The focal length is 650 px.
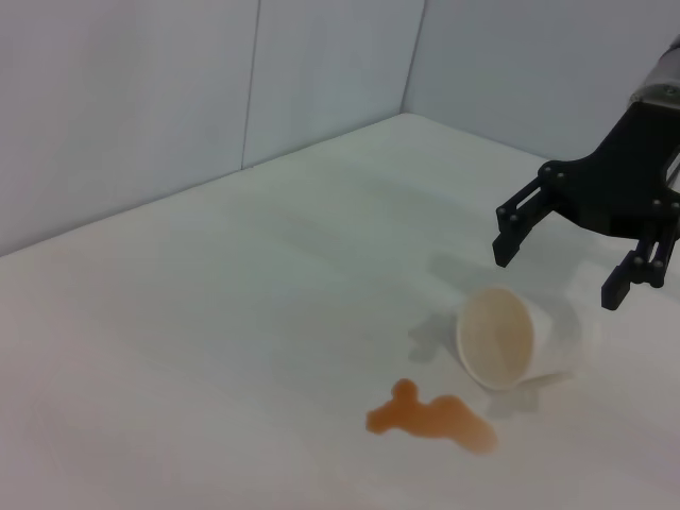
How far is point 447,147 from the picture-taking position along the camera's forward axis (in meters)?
0.892

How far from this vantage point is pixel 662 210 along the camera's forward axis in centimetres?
37.9

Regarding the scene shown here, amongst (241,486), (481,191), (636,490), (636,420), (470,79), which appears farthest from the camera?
(470,79)

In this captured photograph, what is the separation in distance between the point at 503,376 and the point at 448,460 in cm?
9.2

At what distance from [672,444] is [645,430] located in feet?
0.059

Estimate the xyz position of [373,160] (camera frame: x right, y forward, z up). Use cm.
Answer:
(5.0, 79.5, 11.9)

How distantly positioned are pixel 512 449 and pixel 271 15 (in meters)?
0.455

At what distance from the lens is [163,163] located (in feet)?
1.927

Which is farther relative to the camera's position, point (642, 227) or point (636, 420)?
point (636, 420)

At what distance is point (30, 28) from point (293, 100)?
336mm

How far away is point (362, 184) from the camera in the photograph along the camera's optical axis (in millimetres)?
727

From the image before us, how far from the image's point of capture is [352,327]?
48.7cm

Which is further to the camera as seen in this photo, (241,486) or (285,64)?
(285,64)

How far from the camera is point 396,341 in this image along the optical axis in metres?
0.483

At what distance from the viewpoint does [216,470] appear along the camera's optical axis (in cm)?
35.2

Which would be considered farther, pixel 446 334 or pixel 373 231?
pixel 373 231

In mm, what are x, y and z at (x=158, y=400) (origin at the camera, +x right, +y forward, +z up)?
(-104, 388, -85)

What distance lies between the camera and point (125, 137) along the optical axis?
1.768ft

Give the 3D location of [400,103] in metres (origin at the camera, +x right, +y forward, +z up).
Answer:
(0.101, 0.974, 0.232)

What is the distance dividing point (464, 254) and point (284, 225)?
0.577 feet

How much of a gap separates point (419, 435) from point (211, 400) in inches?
5.10

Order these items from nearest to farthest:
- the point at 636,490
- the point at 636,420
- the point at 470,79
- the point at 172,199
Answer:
the point at 636,490 < the point at 636,420 < the point at 172,199 < the point at 470,79

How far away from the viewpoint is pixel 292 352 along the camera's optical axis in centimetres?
44.9
